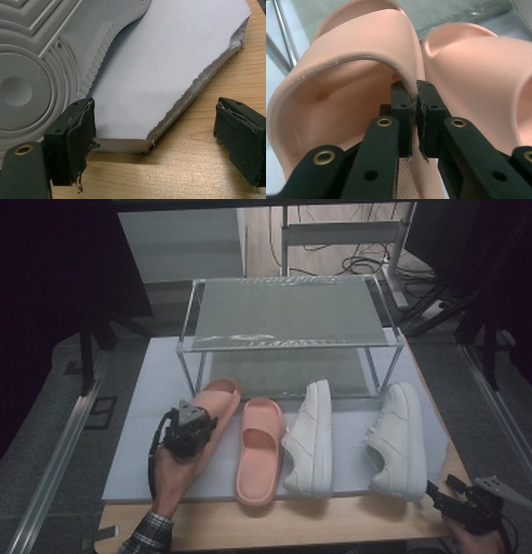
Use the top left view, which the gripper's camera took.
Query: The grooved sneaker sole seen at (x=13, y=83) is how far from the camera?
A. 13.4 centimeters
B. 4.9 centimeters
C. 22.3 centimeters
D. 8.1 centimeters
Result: D. 8.1 centimeters
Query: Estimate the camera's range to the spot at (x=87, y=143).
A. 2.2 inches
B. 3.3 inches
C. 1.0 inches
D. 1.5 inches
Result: B. 3.3 inches
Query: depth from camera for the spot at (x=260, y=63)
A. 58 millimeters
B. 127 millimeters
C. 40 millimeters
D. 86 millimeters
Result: B. 127 millimeters
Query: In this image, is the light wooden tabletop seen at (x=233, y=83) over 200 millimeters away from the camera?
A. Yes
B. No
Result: B. No
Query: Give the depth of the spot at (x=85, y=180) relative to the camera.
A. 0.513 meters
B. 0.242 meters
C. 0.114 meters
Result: C. 0.114 meters
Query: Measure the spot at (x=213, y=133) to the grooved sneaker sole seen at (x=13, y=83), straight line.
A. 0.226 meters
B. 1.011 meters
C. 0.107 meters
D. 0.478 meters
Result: C. 0.107 meters
